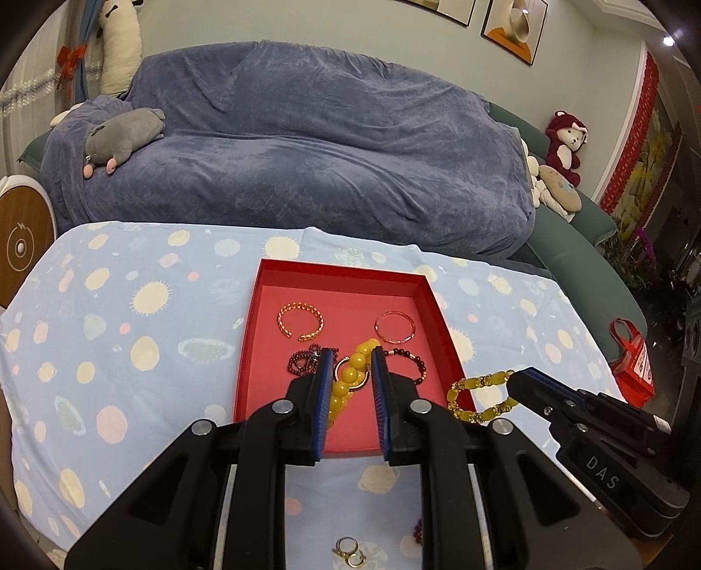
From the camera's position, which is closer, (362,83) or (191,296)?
(191,296)

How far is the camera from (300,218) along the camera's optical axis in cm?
87.2

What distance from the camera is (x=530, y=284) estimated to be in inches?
21.58

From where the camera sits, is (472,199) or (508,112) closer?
(472,199)

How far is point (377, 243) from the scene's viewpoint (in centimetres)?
51.4

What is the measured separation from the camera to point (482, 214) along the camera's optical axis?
3.313 ft

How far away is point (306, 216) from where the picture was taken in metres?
0.871

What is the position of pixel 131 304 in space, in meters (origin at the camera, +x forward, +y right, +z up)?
(0.288, -0.312, -0.028)

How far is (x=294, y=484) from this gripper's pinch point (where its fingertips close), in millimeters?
178

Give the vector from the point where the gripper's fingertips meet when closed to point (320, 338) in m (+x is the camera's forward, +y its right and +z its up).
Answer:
(0.201, -0.038, -0.033)

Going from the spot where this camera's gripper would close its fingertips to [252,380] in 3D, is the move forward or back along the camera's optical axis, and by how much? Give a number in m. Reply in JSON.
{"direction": "forward", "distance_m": 0.139}

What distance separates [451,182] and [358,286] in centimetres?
88.4

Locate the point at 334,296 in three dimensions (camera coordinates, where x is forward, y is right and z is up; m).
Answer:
(0.388, -0.024, -0.017)

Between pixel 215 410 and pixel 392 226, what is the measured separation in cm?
84.7

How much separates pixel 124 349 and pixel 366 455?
1.025 feet

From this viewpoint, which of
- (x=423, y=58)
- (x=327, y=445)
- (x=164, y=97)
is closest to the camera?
(x=327, y=445)

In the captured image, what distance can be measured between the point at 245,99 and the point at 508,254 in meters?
1.462

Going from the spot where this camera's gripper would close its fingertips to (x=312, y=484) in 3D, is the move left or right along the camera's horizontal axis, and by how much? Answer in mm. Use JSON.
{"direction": "left", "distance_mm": 37}

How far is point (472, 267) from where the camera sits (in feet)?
1.746

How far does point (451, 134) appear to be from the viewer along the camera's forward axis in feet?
3.765

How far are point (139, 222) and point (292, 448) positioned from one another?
1.021 m

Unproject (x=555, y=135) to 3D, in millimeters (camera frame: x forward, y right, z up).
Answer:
(1420, 1622, 1177)

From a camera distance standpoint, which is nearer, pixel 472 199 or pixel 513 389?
pixel 513 389

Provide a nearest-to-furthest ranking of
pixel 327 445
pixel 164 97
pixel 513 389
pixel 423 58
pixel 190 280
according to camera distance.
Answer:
1. pixel 513 389
2. pixel 327 445
3. pixel 190 280
4. pixel 164 97
5. pixel 423 58

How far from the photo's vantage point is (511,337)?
40.6cm

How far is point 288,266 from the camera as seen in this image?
1.170 feet

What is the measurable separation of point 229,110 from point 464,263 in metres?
1.190
